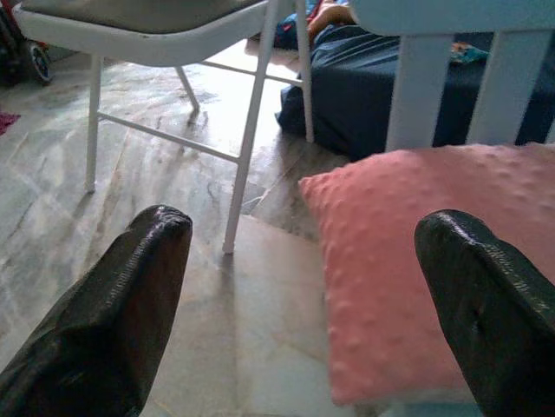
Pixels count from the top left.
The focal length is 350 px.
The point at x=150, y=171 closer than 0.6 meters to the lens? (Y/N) N.
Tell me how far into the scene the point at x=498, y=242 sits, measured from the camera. The point at x=498, y=242 sits about 74 millimeters away.
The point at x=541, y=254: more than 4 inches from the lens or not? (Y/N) Y.
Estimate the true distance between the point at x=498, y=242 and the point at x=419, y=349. It comes to 177 millimeters.
